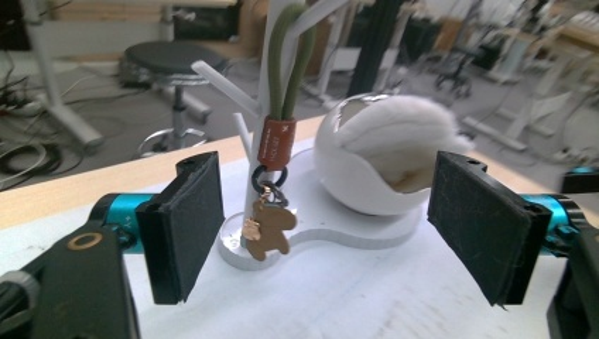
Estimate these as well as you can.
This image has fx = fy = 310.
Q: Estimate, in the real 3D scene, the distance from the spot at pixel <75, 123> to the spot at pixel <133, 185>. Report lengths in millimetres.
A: 1335 mm or so.
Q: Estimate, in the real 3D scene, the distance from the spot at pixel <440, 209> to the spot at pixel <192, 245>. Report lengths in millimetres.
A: 79 mm or so.
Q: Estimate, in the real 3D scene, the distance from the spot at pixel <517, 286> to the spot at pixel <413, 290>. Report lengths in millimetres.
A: 227 mm or so.
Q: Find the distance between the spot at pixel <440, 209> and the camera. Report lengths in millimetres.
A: It's 104 mm away.
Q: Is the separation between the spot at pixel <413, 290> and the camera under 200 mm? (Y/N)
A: N
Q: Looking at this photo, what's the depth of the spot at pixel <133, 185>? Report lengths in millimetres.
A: It's about 313 mm away.
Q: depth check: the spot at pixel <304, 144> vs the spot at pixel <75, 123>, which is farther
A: It's the spot at pixel <75, 123>.
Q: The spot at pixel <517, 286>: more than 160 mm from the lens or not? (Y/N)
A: N
